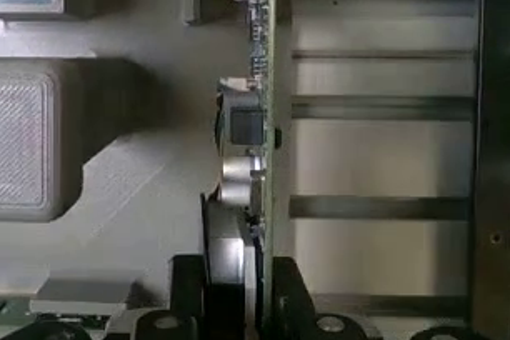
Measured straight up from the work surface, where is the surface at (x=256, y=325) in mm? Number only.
126
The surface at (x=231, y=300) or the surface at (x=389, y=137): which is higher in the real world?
surface at (x=231, y=300)
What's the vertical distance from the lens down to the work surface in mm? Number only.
256
